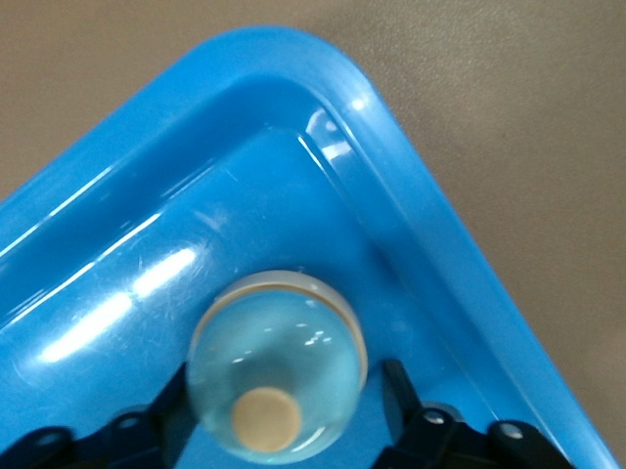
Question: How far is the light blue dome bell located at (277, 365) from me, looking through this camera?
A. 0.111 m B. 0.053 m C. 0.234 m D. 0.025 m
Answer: A

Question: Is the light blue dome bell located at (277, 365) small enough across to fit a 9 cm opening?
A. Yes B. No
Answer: A

